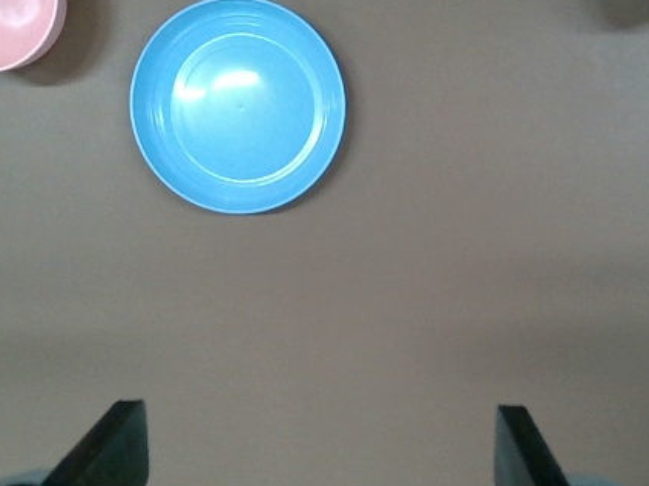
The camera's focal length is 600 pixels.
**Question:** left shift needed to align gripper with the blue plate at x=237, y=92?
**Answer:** Yes.

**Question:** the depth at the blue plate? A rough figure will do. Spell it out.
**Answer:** Fifty-six centimetres.

